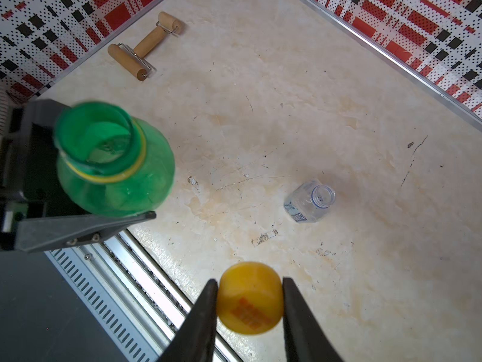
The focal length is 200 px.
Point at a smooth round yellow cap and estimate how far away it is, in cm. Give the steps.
Location: (249, 294)
Edges: (217, 298), (283, 298)
Apparent size = 283 - 217 = 66 px
Real size ~ 2.7 cm
Distance = focal length * real size / apparent size = 200 * 2.7 / 66 = 8.2 cm
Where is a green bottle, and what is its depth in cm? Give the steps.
Location: (115, 163)
Edges: (110, 104), (120, 216)
Apparent size = sqrt((120 - 110)**2 + (216 - 104)**2) = 112 px
Real size ~ 6.3 cm
Distance = focal length * real size / apparent size = 200 * 6.3 / 112 = 11.2 cm
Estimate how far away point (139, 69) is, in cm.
47.8
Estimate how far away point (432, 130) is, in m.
0.489
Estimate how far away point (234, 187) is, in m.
0.441
